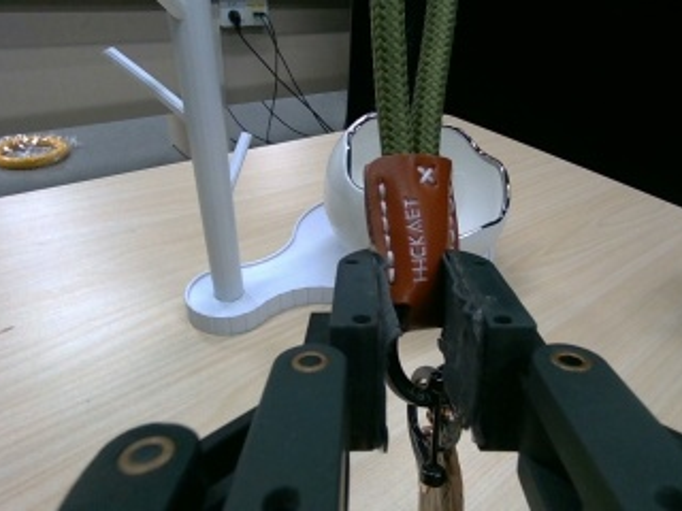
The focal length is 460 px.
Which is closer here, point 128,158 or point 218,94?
point 218,94

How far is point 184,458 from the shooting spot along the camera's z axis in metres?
0.056

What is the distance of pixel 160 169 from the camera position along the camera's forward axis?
51.9 centimetres

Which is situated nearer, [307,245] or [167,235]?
[307,245]

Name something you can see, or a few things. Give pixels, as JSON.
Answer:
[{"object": "metal clasp", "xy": [425, 409]}]

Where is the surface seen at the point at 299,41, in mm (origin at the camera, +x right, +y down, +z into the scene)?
(-153, -807, 1753)

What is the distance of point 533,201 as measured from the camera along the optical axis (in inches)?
19.46

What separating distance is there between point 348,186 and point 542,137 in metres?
0.961

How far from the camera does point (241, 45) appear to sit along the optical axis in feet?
5.384

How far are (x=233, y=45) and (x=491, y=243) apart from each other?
156.8 cm

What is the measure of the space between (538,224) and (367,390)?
426 mm

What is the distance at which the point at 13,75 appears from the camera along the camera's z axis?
1.360 metres

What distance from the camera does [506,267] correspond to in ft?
1.274

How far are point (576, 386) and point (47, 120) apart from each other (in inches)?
68.13

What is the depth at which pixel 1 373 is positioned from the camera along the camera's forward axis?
10.90 inches

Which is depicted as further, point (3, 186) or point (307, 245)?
point (3, 186)

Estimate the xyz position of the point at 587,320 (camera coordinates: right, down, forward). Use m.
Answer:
(0.185, 0.049, 0.334)

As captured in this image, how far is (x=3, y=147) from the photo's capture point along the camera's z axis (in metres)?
2.014
